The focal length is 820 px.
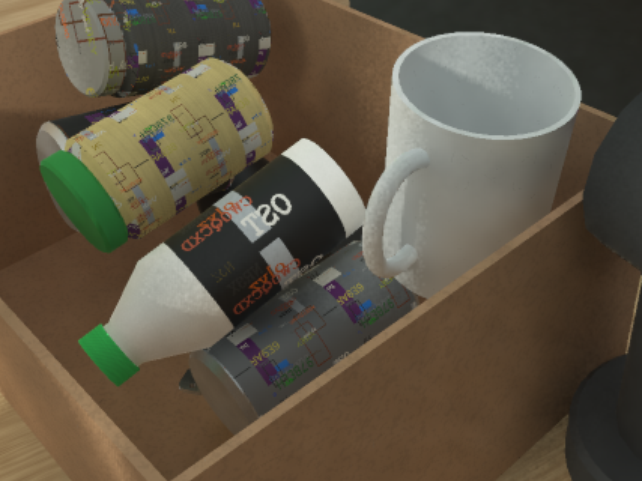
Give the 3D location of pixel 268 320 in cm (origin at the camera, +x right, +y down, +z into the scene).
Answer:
(-2.8, 4.3, 44.0)

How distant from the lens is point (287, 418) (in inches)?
11.83

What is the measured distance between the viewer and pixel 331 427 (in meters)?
0.322

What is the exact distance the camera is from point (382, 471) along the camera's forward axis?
365 millimetres

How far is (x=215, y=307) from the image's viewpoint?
40.6 centimetres

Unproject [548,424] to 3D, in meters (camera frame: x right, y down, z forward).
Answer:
(0.135, 0.110, 0.474)

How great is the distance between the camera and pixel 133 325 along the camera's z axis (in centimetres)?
40.6

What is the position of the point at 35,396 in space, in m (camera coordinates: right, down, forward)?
(-0.138, 0.076, 0.412)

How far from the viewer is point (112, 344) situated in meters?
0.405

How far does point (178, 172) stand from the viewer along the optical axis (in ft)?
1.556

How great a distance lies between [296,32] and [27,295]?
0.913 ft

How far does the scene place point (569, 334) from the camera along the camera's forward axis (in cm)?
43.5

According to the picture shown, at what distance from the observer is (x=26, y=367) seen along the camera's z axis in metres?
0.381
